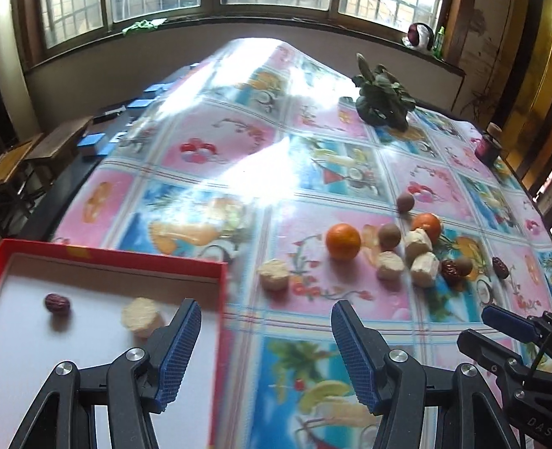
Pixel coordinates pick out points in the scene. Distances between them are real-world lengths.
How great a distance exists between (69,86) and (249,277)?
5.781 ft

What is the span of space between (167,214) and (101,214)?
7.7 centimetres

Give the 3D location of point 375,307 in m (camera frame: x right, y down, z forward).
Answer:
(0.086, 0.069, 0.202)

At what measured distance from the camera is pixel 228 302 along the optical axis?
195 mm

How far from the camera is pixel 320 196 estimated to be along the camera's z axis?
0.28m

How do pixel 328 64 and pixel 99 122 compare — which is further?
pixel 328 64

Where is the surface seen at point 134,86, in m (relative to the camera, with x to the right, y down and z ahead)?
(-0.776, -0.792, 1.141)

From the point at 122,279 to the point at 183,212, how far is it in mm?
94

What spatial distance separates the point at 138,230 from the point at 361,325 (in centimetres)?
22.2

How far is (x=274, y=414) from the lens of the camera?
0.14 meters

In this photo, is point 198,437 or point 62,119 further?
point 62,119

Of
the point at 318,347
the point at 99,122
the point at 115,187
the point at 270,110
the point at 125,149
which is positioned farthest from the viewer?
the point at 99,122

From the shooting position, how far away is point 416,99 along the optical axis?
61.1 centimetres

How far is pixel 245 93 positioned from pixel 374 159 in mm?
222

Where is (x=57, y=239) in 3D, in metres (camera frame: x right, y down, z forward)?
(-0.233, 0.011, 0.203)

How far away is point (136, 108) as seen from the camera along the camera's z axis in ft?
1.14

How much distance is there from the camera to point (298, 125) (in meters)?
0.39

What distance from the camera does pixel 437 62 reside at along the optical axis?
38.78 inches

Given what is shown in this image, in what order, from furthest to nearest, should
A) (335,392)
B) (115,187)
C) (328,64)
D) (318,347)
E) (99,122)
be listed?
(328,64) → (99,122) → (115,187) → (318,347) → (335,392)

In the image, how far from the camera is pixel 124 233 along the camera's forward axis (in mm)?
226

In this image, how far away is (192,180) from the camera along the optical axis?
28.4cm

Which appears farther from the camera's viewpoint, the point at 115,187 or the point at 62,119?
the point at 62,119

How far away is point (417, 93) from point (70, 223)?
1.55 meters
